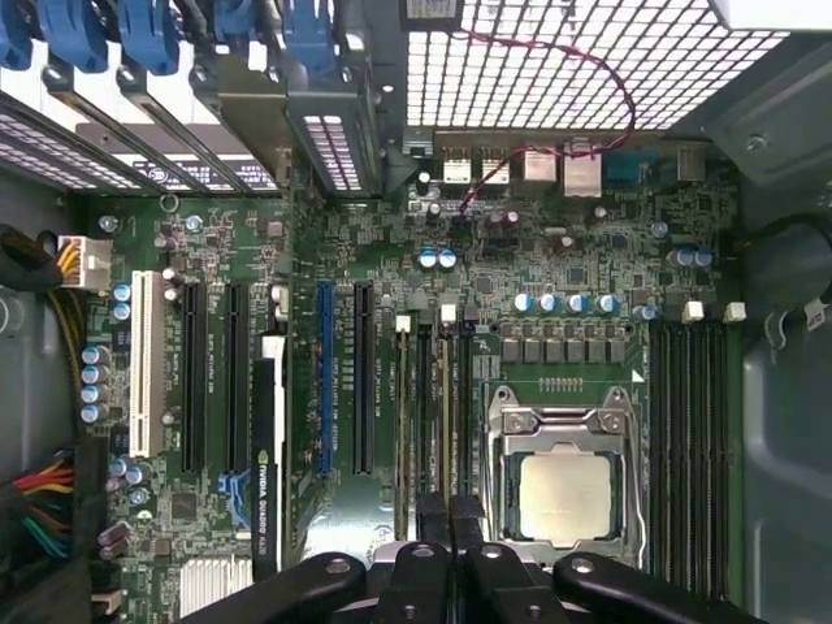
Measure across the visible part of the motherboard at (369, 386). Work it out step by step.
Actual span: about 31.1 cm
Endpoints: (98, 401), (736, 368)
Span in pixels = sqrt((736 - 98)^2 + (401 - 368)^2) = 639 px
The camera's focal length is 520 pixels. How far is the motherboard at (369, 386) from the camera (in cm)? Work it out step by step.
Distance from the camera = focal length * actual span / span in pixels = 520 * 31.1 / 639 = 25.3 cm
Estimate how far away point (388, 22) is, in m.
0.140
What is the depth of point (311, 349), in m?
0.211
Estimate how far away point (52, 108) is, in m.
0.156
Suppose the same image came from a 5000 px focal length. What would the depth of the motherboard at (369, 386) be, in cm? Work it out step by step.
Distance from the camera = focal length * actual span / span in pixels = 5000 * 31.1 / 639 = 243.3 cm
